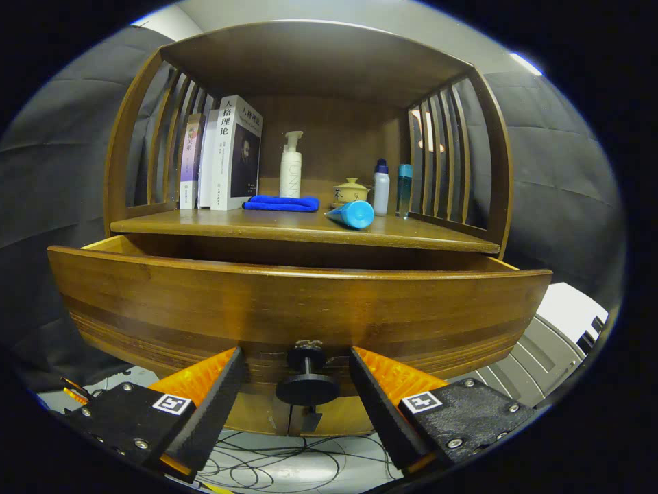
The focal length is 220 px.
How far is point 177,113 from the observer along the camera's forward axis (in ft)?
0.941

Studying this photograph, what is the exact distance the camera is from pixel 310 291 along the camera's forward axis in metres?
0.127

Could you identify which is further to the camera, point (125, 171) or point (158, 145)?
point (158, 145)

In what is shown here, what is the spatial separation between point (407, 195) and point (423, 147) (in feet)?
0.480

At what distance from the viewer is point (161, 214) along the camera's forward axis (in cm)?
29.3

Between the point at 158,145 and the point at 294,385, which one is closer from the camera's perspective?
the point at 294,385

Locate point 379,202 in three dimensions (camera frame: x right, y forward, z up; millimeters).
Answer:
(110, 468, 109)

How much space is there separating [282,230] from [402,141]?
0.530m

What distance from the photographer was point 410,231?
286 millimetres

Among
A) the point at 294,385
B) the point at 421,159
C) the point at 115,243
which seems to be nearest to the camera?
the point at 294,385

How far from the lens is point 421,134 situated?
1.565 ft

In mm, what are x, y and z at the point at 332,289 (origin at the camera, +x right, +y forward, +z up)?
(2, 128, -28)

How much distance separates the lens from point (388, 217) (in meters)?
0.470

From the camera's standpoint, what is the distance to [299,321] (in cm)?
13.2

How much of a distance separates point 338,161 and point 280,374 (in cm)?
55.4

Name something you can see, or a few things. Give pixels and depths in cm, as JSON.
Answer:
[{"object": "white pump bottle", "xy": [290, 166], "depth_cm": 43.9}, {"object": "countertop", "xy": [262, 223], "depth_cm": 24.7}, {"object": "black round knob", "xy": [306, 385], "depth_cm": 10.4}, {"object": "folded blue cloth", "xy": [282, 203], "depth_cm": 41.0}, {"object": "small lidded cup", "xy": [351, 191], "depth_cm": 44.8}, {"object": "wooden drawer", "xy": [296, 309], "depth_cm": 13.0}]

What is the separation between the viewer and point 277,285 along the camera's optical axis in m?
0.124

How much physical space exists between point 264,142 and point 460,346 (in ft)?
2.012
